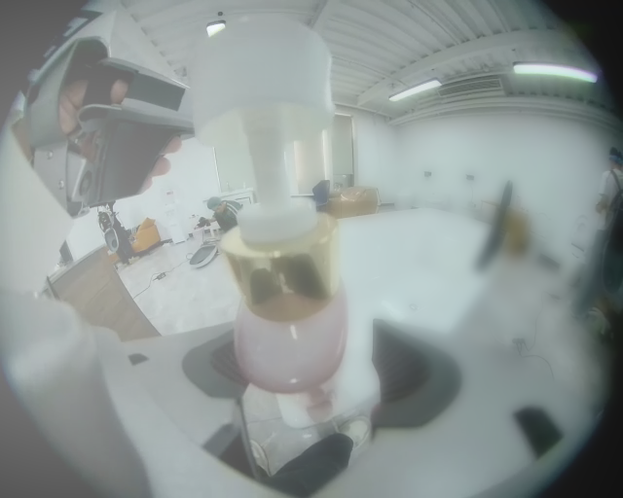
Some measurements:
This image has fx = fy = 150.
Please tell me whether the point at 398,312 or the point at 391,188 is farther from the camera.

point at 391,188

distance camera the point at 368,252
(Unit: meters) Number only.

0.980

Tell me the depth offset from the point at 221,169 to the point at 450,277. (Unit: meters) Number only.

-1.862

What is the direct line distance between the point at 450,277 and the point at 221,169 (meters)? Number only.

4.182

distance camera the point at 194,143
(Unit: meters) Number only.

2.246

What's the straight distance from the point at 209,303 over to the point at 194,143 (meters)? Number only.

3.467

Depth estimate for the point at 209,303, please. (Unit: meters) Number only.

1.091

